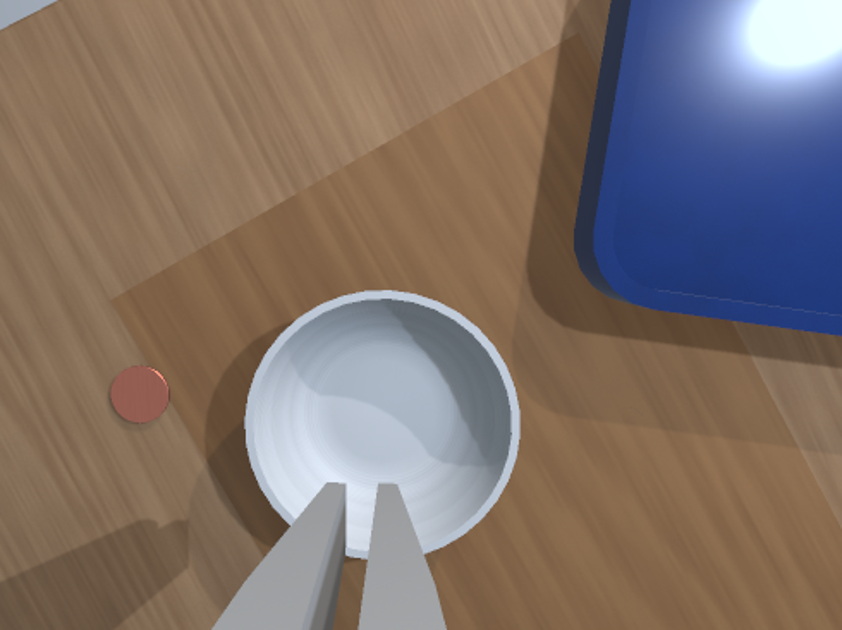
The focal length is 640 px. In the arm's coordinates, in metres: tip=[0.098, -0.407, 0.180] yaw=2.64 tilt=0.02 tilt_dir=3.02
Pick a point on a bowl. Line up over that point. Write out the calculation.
Bowl: pixel (384, 414)
Spot straight below the gripper: (372, 417)
Gap right in the image ≈ 0.004 m
Gap up in the image ≈ 0.001 m
Image right, in the arm's axes = (cos(yaw), sin(yaw)) = (cos(2.64), sin(2.64)) = (-0.877, 0.481)
Image up, in the arm's axes = (-sin(yaw), cos(yaw)) = (-0.481, -0.877)
Move = gap right * image right + gap up * image up = 0.004 * (-0.877, 0.481) + 0.001 * (-0.481, -0.877) = (-0.004, 0.001) m
Target = tip + move = (0.098, -0.407) + (-0.004, 0.001) = (0.094, -0.406) m
Distance to move = sqrt((-0.004)^2 + 0.001^2) = 0.004 m
Lined up already (within 0.02 m)? 0.004 < 0.02, so yes
